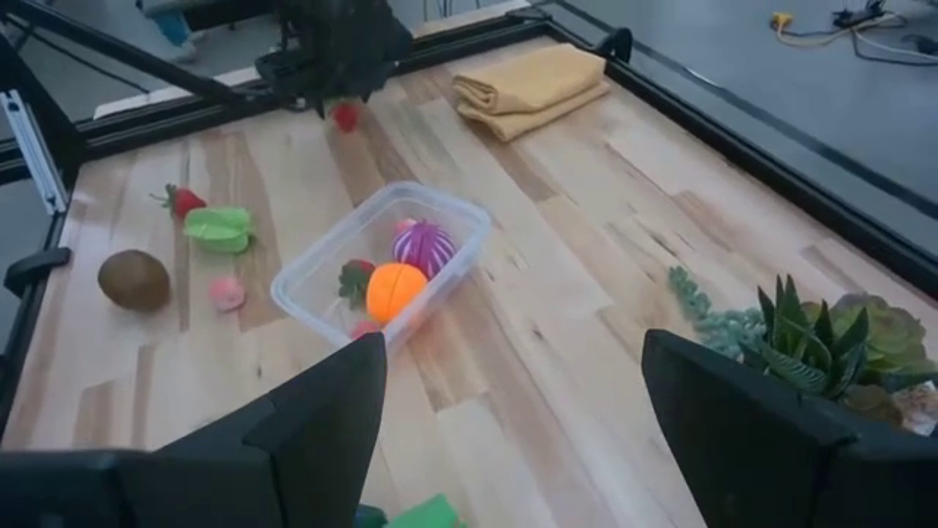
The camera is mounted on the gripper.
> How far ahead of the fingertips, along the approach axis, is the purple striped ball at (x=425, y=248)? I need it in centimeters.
29.6 cm
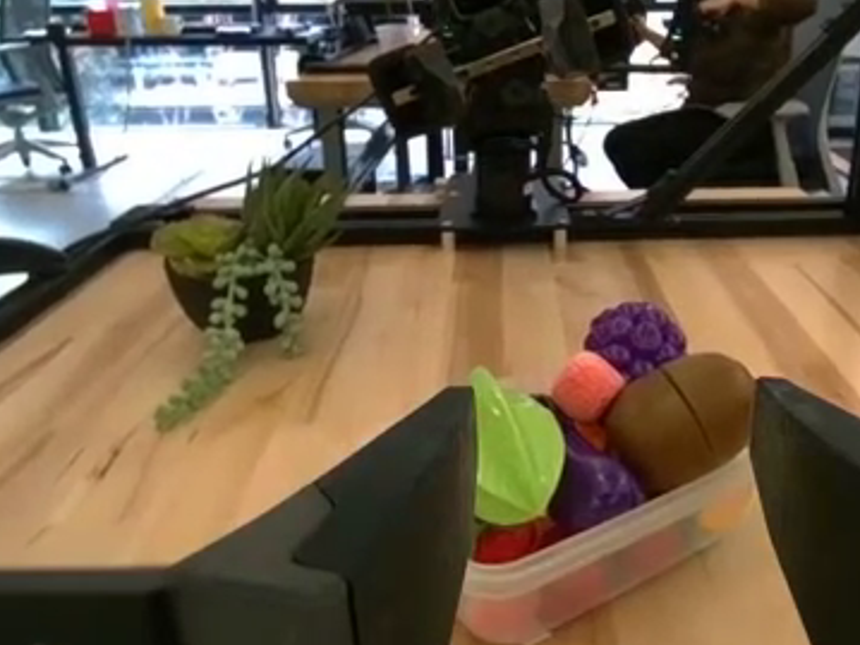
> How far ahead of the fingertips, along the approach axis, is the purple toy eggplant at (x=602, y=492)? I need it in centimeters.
15.9 cm
